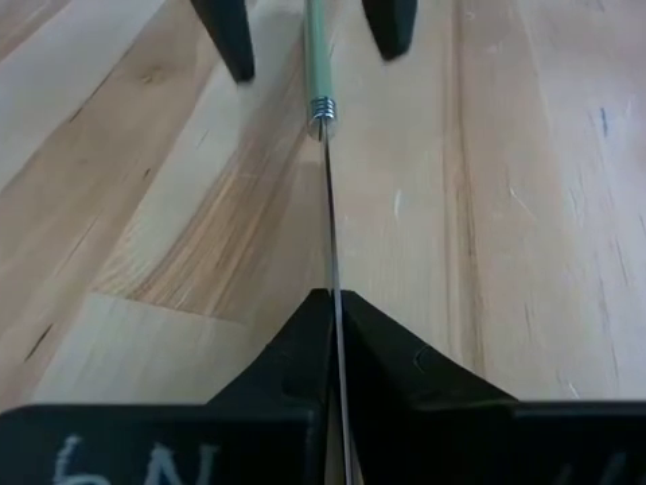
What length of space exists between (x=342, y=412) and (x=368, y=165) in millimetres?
78

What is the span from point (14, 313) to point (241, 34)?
85 millimetres

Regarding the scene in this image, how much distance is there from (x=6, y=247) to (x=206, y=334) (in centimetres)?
6.0

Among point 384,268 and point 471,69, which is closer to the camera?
point 384,268

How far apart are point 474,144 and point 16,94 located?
0.523 feet

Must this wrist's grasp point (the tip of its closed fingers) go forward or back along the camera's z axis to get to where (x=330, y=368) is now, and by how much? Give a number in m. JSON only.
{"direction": "back", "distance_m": 0.036}

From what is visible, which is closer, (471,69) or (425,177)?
(425,177)

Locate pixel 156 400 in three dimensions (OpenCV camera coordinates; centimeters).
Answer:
(-3.6, 3.4, 9.3)

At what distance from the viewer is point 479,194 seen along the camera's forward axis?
0.14m

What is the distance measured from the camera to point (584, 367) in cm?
10.8

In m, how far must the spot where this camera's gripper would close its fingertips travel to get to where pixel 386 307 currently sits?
0.01

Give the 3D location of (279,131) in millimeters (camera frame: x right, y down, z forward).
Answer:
(-15, -37, 147)

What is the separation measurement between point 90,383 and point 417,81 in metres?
0.15

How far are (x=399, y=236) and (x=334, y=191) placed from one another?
24 mm

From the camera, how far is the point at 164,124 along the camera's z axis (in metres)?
0.14

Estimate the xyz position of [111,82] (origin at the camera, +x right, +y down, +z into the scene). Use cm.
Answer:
(-7.7, -5.8, 15.5)

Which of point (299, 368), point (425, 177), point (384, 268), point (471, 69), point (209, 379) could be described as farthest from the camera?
point (471, 69)

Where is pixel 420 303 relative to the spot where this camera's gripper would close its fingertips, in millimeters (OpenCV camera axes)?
(20, -2, 4)

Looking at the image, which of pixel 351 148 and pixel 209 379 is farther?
pixel 351 148

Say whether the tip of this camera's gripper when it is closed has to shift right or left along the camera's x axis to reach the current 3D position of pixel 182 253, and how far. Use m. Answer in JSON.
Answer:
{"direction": "left", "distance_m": 0.042}

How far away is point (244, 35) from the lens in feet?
0.32

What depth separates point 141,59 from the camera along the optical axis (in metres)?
0.17

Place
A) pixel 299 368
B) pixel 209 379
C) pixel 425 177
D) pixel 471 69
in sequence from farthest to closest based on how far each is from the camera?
pixel 471 69 → pixel 425 177 → pixel 209 379 → pixel 299 368

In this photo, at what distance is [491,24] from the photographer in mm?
202

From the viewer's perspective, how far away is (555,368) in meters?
0.11

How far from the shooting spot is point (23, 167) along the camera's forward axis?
0.13m

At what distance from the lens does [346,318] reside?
0.305ft
